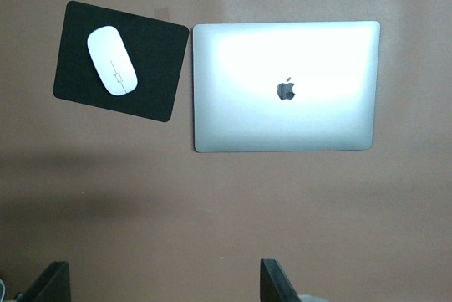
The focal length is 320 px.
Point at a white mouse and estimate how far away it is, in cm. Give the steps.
Pixel: (109, 55)
Opposite edges: (98, 28), (125, 93)
Span in pixels = sqrt((125 - 98)^2 + (93 - 28)^2) = 70 px
Real span: about 11.1 cm
Distance from the camera = focal length * real span / span in pixels = 320 * 11.1 / 70 = 50.7 cm
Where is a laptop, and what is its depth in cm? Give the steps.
Pixel: (280, 86)
Opposite edges: (194, 88), (376, 85)
Span in pixels = sqrt((376 - 194)^2 + (88 - 85)^2) = 182 px
Real span: about 30.3 cm
Distance from the camera = focal length * real span / span in pixels = 320 * 30.3 / 182 = 53.3 cm
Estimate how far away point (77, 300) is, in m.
0.611
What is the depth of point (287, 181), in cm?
56.7
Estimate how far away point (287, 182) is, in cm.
56.7
